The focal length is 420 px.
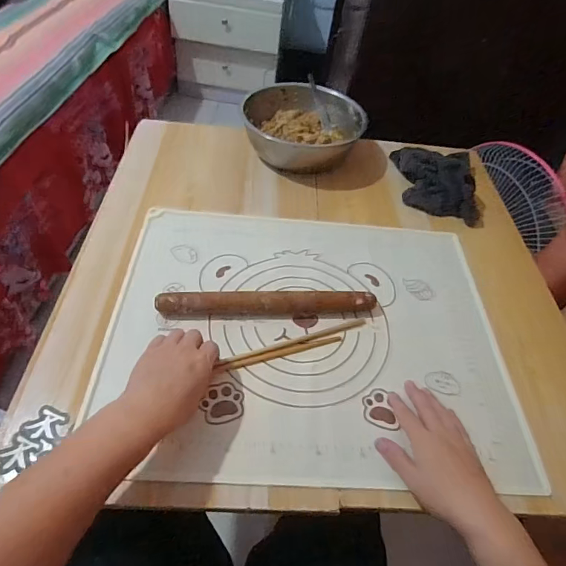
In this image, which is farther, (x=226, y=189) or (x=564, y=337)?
(x=226, y=189)

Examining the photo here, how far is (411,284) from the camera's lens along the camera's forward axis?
622mm

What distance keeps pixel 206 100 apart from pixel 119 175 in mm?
1381

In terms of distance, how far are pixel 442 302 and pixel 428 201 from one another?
0.23 meters

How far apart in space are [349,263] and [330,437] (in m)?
0.27

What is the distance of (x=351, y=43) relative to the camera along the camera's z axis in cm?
110.5

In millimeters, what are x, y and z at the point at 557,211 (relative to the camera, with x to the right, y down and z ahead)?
(542, -142, 836)

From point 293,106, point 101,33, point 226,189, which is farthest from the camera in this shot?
point 101,33

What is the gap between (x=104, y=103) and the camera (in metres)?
1.25

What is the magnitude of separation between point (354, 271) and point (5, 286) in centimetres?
78.7

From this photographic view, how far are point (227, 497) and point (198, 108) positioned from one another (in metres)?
1.86

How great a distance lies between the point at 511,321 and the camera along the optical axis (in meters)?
0.59

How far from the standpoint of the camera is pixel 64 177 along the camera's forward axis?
110.9 centimetres

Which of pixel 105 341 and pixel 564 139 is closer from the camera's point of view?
pixel 105 341

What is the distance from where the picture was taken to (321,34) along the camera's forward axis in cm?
198.5

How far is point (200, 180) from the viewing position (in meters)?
0.73

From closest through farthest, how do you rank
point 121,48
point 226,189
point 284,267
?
point 284,267
point 226,189
point 121,48

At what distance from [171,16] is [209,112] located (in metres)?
0.40

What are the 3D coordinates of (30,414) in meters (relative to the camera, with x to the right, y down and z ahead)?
(-0.269, 0.140, 0.450)

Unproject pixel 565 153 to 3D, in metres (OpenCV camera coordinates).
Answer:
(0.622, -0.285, 0.931)

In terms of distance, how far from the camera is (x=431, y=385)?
516 millimetres

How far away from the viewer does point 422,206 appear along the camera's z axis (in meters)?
0.75
